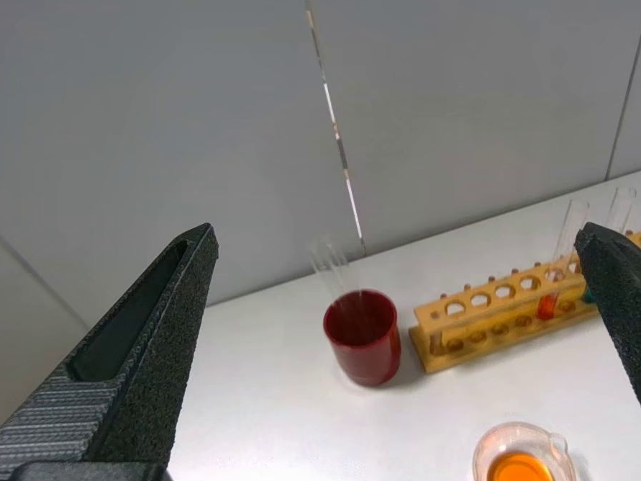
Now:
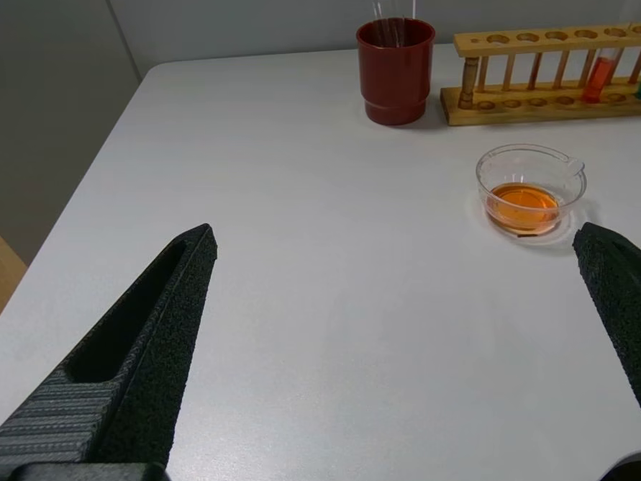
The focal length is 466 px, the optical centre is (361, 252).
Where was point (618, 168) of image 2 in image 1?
[590, 399]
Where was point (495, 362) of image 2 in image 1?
out of view
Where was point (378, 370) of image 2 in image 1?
out of view
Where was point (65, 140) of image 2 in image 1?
hidden
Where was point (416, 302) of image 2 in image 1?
out of view
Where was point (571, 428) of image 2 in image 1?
out of view
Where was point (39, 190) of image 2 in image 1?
hidden
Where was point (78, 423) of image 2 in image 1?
on the gripper
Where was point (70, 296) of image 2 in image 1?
out of view
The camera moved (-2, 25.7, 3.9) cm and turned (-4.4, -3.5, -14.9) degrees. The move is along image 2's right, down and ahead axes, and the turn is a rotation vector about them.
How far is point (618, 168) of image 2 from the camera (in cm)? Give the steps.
Same point in image 1: (590, 399)
Lens distortion: small
Corrected for the turn = (590, 399) rotated by (4.4, 3.5, 14.9) degrees = (578, 422)
Shift in y = 422 − 168 = 254 px
Pixels from centre = 422 − 252 = 170 px
Depth = (focal length × move down − pixels from centre × move ahead) ÷ shift = (466 × 25.7 − 170 × 3.9) ÷ 254 = (11976.2 − 663) ÷ 254 = 11313.2 ÷ 254 = 44.5 cm
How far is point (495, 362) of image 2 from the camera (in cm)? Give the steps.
Same point in image 1: out of view, so can't triangulate
Depth by eye ≈ 31.0 cm
